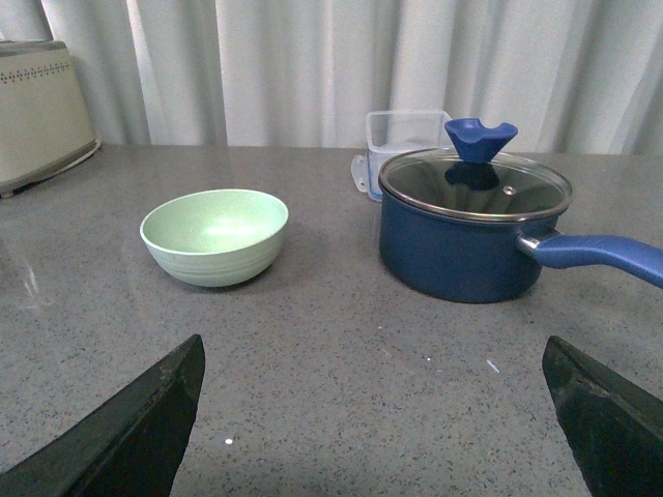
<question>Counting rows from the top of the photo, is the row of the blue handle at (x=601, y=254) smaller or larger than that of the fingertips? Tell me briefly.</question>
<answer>The row number is smaller for the blue handle at (x=601, y=254).</answer>
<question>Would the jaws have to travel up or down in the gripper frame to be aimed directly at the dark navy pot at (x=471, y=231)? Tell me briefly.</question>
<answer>You'd move down.</answer>
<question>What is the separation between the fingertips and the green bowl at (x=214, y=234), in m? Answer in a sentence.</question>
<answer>Right now, the green bowl at (x=214, y=234) is 0.367 m from the gripper tips.</answer>
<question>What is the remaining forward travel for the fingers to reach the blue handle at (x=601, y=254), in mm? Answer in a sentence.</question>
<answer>Ignoring sideways offset, the blue handle at (x=601, y=254) is ahead of the fingertips along the tool axis by 158 mm.</answer>
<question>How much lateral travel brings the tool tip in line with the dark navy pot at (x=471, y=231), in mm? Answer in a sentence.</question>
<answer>Measured left/right from the fingertips, the dark navy pot at (x=471, y=231) sits 101 mm to the right.</answer>
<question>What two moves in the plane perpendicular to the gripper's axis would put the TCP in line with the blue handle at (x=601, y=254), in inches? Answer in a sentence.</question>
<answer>The gripper should go 6.7 in to the right and 2.6 in down.</answer>
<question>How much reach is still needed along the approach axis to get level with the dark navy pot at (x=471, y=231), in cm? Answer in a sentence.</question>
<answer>Measured along the approach axis, the fingertips are short of the dark navy pot at (x=471, y=231) by 21.2 cm.</answer>
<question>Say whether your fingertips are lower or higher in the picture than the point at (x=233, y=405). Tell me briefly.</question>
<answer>In the picture, the fingertips appear higher than the point at (x=233, y=405).</answer>
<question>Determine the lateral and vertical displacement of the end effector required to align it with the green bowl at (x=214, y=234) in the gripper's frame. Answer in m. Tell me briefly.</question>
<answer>Move 0.134 m to the left and 0.133 m down.</answer>
